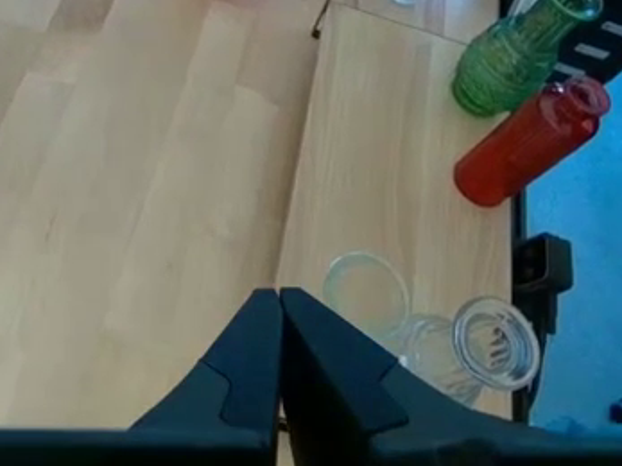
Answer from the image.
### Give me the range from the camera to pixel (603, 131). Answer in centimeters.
197.6 cm.

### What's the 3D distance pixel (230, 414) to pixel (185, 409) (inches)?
0.2 in.

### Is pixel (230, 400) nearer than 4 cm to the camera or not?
No.

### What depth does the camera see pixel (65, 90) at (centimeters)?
49.9 cm.

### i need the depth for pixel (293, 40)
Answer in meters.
0.609 m.

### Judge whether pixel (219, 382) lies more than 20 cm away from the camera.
No.

